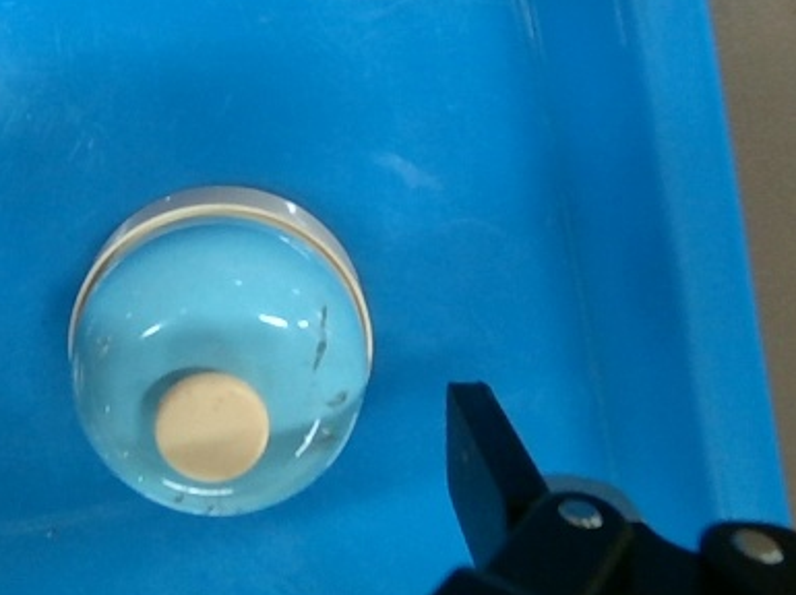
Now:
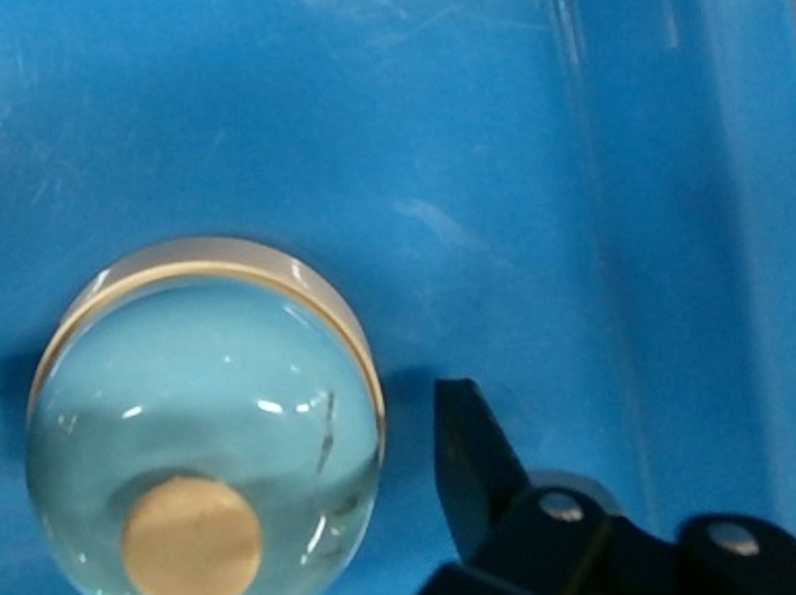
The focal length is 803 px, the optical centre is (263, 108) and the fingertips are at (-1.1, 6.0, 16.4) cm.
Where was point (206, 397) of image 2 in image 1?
[219, 313]
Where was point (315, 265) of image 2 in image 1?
[309, 208]
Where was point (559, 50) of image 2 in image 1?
[517, 22]
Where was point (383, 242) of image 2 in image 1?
[368, 189]
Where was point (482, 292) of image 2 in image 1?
[454, 232]
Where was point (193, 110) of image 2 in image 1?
[205, 78]
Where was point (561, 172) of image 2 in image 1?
[520, 127]
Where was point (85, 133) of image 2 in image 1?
[114, 98]
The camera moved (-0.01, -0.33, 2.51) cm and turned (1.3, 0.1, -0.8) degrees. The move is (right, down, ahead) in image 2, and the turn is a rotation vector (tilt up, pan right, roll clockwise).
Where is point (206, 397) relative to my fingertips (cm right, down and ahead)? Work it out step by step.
Same point in image 1: (219, 313)
Lens distortion: small
With the camera's turn undone = (219, 313) rotated by (-1.3, -0.1, 0.8) degrees = (214, 332)
Shift in y = 332 − 397 = -65 px
Pixels from centre = 332 − 108 = 224 px
Depth = (focal length × move down − pixels from centre × move ahead) ÷ shift = (803 × (-0.33) − 224 × 2.51) ÷ (-65) = (-264.99 − 562.24) ÷ (-65) = -827.23 ÷ (-65) = 12.7 cm
Right of the camera = (x − centre x) × depth ÷ focal length = (206 − 263) × 12.7 ÷ 803 = -0.9 cm
Down from the camera = (y − centre y) × depth ÷ focal length = (397 − 108) × 12.7 ÷ 803 = 4.6 cm
Offset = (right, down, depth) − fingertips = (-0.9, 4.6, 12.7) − (-1.1, 6.0, 16.4) = (0.2, -1.4, -3.7) cm
Between the fingers? maybe
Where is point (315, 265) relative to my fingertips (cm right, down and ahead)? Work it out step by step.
Same point in image 1: (309, 208)
Lens distortion: small
With the camera's turn undone = (309, 208) rotated by (-1.3, -0.1, 0.8) degrees = (306, 227)
Shift in y = 227 − 265 = -38 px
Pixels from centre = 227 − 108 = 119 px
Depth = (focal length × move down − pixels from centre × move ahead) ÷ shift = (803 × (-0.33) − 119 × 2.51) ÷ (-38) = (-264.99 − 298.69) ÷ (-38) = -563.68 ÷ (-38) = 14.8 cm
Right of the camera = (x − centre x) × depth ÷ focal length = (315 − 263) × 14.8 ÷ 803 = 1.0 cm
Down from the camera = (y − centre y) × depth ÷ focal length = (265 − 108) × 14.8 ÷ 803 = 2.9 cm
Offset = (right, down, depth) − fingertips = (1.0, 2.9, 14.8) − (-1.1, 6.0, 16.4) = (2.1, -3.1, -1.6) cm
Between the fingers? no
